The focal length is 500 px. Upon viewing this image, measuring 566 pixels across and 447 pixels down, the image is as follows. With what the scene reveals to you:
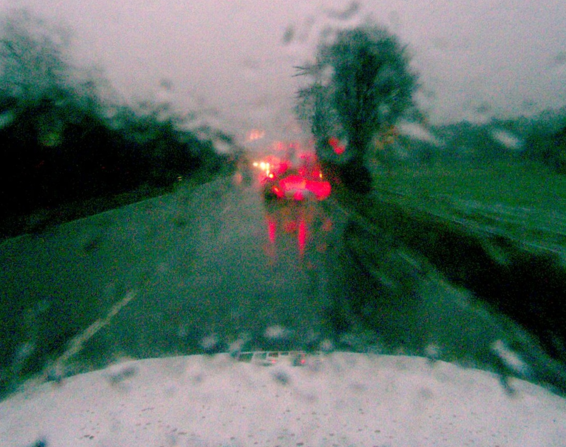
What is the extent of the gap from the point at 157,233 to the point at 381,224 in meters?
5.50

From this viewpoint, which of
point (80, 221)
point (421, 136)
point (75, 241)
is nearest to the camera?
point (75, 241)

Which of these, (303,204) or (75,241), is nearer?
(75,241)

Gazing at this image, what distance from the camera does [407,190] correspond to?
50.6 feet

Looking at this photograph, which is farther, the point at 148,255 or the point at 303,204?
the point at 303,204

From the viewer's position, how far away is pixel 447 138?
14.9 metres

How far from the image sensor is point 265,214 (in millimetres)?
18401

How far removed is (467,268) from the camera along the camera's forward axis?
23.7 ft

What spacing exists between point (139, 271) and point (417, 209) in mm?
7743

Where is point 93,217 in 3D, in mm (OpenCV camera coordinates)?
(-5761, -229, 15246)

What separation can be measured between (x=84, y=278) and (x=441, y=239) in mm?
6509

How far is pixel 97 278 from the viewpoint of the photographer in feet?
22.6

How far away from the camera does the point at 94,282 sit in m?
6.72

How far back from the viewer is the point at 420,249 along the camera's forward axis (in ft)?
29.2

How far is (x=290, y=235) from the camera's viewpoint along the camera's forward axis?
1867cm

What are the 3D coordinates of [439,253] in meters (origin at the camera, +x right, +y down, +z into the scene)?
(2.55, 0.44, 8.35)

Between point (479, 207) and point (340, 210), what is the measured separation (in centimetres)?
2086

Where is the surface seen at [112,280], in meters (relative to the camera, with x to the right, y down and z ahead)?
(-2.27, 0.72, 6.77)

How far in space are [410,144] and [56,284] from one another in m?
11.4

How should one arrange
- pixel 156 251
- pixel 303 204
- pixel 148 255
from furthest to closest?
pixel 303 204, pixel 156 251, pixel 148 255

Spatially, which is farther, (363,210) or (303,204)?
(303,204)

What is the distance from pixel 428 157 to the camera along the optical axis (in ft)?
50.0

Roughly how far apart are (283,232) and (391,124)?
5714mm
